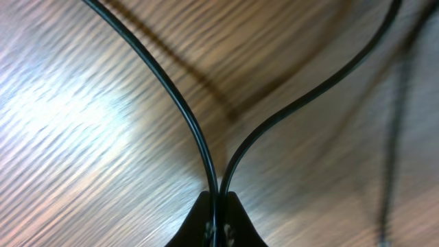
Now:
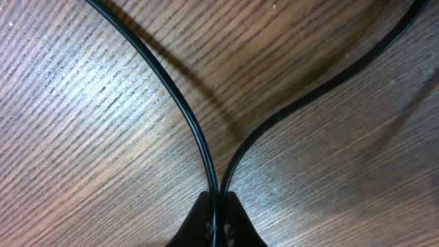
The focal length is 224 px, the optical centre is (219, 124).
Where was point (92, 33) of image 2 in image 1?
[28, 78]
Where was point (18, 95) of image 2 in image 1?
out of view
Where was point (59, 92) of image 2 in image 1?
out of view
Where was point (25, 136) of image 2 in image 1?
out of view
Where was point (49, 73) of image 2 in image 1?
out of view
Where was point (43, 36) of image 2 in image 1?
out of view
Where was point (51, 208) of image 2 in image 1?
out of view
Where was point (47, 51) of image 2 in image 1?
out of view
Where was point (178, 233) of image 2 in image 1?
on the gripper
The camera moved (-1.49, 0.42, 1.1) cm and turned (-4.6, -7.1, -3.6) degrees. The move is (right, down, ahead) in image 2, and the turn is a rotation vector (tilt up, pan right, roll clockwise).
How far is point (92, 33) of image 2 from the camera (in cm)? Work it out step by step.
In image 1: (28, 78)
Lens distortion: small
Corrected for the turn = (28, 78) rotated by (4.6, 7.1, 3.6) degrees = (72, 54)
Shift in y = 54 - 33 = 21 px
Pixels from centre = 54 - 124 = -70 px
Depth = (focal length * move down - pixels from centre * move ahead) / shift = (224 * 0.42 - (-70) * 1.1) / 21 = (94.08 - (-77)) / 21 = 171.08 / 21 = 8.1 cm
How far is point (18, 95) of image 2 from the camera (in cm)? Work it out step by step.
In image 1: out of view, so can't triangulate
Depth ≈ 9.2 cm
